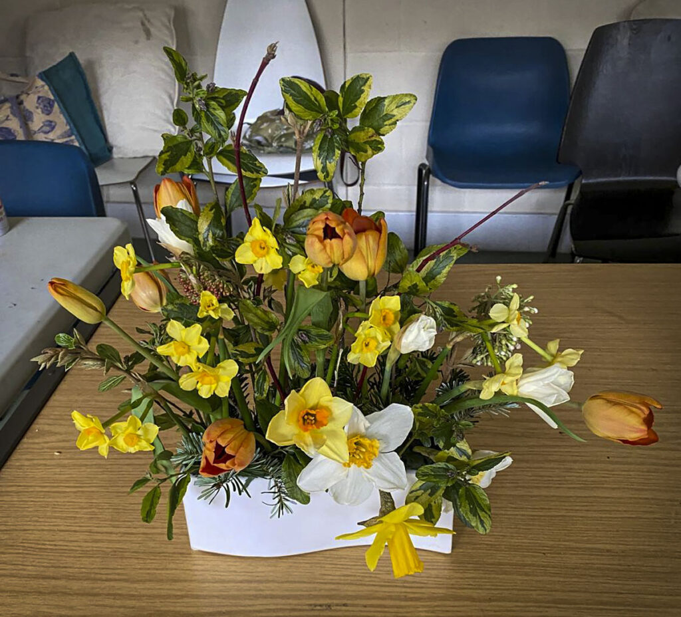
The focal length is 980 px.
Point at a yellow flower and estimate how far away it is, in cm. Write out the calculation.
Location: (397, 539)
Edges: (337, 539), (450, 530)
Size in the image = sqrt((450 - 337)**2 + (539 - 530)**2) = 113 px
True size ~ 8.9 cm
Depth = focal length * true size / size in the image = 980 * 8.9 / 113 = 77.2 cm
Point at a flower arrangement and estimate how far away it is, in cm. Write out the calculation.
Location: (316, 336)
Edges: (149, 222), (650, 441)
Size in the image = sqrt((650 - 149)**2 + (441 - 222)**2) = 547 px
True size ~ 43.1 cm
Depth = focal length * true size / size in the image = 980 * 43.1 / 547 = 77.2 cm
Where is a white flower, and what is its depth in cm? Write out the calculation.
Location: (363, 457)
Edges: (307, 492), (412, 415)
Size in the image = sqrt((412 - 307)**2 + (492 - 415)**2) = 130 px
True size ~ 10.4 cm
Depth = focal length * true size / size in the image = 980 * 10.4 / 130 = 78.4 cm
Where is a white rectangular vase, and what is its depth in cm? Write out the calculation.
Location: (288, 527)
Edges: (187, 521), (450, 527)
Size in the image = sqrt((450 - 187)**2 + (527 - 521)**2) = 263 px
True size ~ 25.1 cm
Depth = focal length * true size / size in the image = 980 * 25.1 / 263 = 93.5 cm
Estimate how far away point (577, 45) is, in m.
2.81
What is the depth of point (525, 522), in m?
1.00
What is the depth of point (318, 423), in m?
0.73
